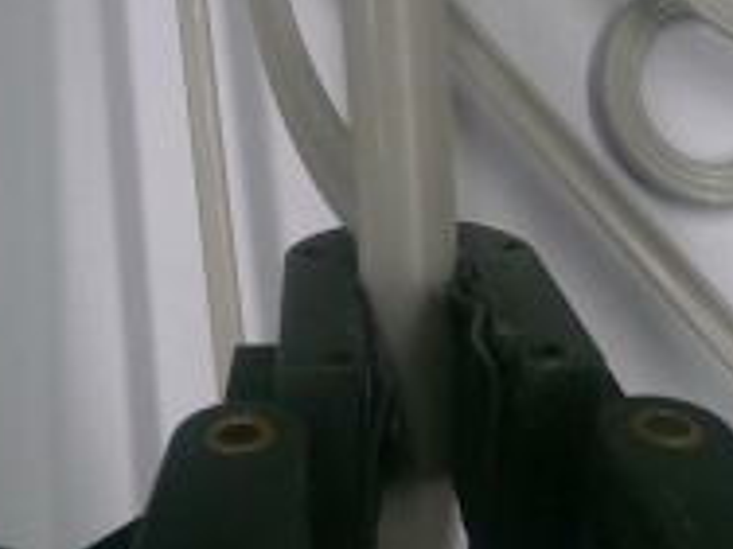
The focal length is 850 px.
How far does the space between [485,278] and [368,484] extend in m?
0.028

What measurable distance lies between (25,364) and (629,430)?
0.547 ft

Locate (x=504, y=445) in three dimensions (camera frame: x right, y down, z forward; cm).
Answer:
(1.3, 1.6, 8.1)

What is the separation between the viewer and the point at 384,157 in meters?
0.102

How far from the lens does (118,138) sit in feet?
0.680

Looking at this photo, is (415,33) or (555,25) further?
(555,25)

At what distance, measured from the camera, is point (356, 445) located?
0.079m

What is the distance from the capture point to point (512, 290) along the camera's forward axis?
0.309 feet

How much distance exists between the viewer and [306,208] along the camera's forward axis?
215 millimetres

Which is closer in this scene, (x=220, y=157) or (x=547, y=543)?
(x=547, y=543)

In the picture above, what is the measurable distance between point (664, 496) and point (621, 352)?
0.171 metres

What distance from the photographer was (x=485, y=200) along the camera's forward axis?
22.3 centimetres

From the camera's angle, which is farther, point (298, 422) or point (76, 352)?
point (76, 352)

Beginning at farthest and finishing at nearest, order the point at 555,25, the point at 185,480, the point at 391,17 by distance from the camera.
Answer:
1. the point at 555,25
2. the point at 391,17
3. the point at 185,480

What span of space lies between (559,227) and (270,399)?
6.13 inches

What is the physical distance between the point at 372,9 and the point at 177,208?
0.393ft

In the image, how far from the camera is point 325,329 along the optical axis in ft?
0.288

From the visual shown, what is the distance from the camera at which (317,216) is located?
0.216m

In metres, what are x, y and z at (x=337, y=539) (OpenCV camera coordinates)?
(-0.003, 0.025, 0.079)

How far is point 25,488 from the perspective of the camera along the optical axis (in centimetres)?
20.2

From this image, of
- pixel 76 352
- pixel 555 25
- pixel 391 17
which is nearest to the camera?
pixel 391 17

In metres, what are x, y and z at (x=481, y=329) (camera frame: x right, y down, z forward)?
(0.012, 0.006, 0.090)

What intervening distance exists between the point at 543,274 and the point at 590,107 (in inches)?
5.65
